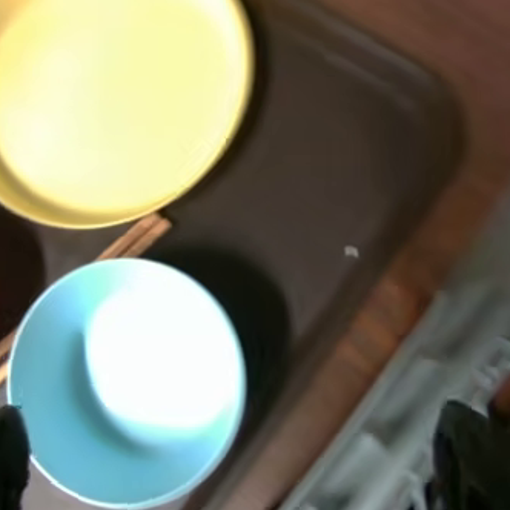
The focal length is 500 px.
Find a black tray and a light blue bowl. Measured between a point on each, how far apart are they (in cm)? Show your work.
Black tray: at (303, 212), depth ≈ 28.7 cm
Light blue bowl: at (125, 472), depth ≈ 26.4 cm
Difference in the image plane ≈ 17.1 cm
Depth difference = 28.7 - 26.4 = 2.3 cm
Straight-line distance = √(difference in the image plane² + depth difference²) = √(17.1² + 2.3²) = 17.3 cm
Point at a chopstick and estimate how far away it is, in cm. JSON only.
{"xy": [142, 235], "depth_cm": 29.6}
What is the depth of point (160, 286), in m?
0.26
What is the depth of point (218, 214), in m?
0.29
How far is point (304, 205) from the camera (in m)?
0.29
